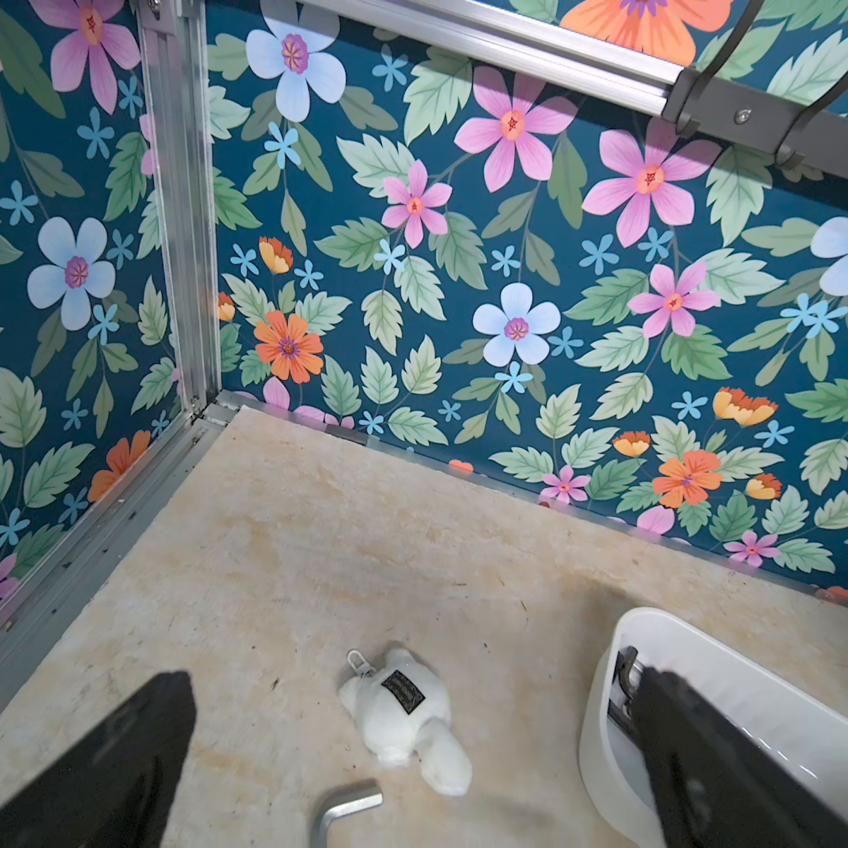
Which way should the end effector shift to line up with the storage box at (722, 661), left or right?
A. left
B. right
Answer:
B. right
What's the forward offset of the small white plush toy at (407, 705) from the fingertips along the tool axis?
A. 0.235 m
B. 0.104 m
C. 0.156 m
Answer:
C. 0.156 m
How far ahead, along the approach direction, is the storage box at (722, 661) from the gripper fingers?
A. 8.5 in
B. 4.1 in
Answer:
A. 8.5 in
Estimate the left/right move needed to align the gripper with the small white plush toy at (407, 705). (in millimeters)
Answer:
12 mm to the left
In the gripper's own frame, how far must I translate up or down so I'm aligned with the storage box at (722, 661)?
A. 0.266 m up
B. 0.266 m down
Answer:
B. 0.266 m down
